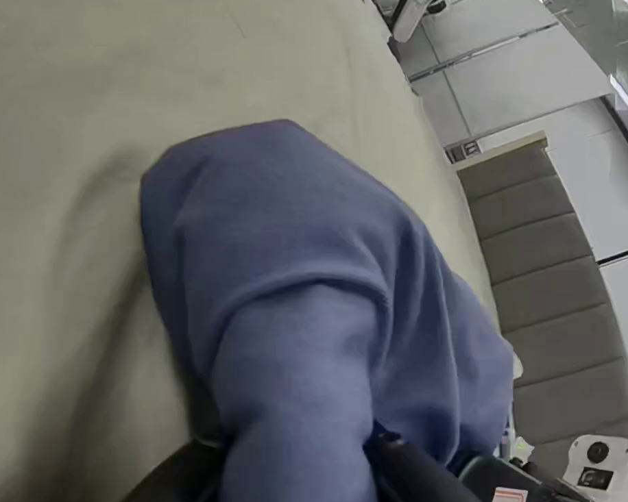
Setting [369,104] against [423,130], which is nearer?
[369,104]

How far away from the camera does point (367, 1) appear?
1.19m

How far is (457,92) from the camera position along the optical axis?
2.97 meters

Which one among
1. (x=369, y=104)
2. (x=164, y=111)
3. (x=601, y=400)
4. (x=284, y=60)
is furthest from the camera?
(x=601, y=400)

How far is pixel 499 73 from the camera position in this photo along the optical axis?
2806 mm

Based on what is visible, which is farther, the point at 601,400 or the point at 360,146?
the point at 601,400

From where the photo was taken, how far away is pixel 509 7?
119.38 inches

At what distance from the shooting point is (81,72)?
0.09 meters

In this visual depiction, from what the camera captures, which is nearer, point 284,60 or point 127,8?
point 127,8

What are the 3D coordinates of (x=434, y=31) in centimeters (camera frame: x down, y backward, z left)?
(-223.6, -344.5, -123.5)

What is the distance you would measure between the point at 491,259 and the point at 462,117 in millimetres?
2111

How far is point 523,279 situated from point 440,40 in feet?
10.48

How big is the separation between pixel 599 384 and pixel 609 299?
0.24 meters

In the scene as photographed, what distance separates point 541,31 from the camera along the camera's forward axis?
2721mm

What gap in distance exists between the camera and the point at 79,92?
8.6 cm

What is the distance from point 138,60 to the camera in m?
0.11

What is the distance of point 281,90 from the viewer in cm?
20.1

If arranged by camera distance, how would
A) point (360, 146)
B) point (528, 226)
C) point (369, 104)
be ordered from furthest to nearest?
point (528, 226), point (369, 104), point (360, 146)

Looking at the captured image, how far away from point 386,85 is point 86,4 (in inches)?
21.17

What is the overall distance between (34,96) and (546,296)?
118.9 cm

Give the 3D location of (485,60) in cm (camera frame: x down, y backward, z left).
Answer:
(-166.2, -294.3, -150.4)

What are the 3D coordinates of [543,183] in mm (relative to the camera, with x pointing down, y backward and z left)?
(-223, -1152, -769)

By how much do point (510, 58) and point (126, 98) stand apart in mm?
3592
